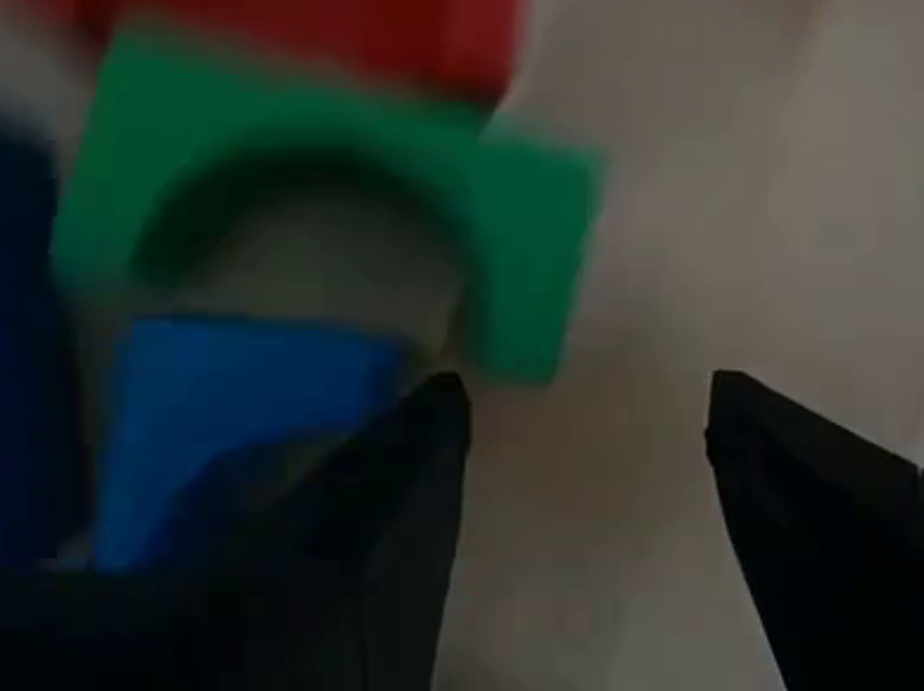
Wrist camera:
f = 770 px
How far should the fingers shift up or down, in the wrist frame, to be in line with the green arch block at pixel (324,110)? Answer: up 4.2 cm
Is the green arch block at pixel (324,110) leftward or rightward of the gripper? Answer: left
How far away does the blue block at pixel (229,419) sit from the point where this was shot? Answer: 9.5 cm
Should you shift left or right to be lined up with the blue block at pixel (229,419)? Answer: left
